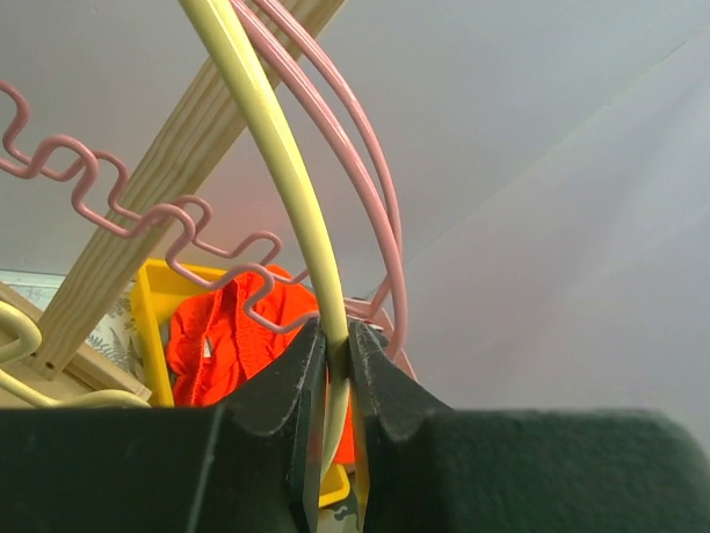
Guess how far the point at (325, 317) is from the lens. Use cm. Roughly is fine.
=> 12 cm
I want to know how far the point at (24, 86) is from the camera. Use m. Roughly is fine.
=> 0.41 m
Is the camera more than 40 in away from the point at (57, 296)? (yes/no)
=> no
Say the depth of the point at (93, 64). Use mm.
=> 418 mm
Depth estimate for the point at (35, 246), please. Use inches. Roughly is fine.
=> 22 in
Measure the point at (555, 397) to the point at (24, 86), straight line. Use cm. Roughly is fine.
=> 86 cm
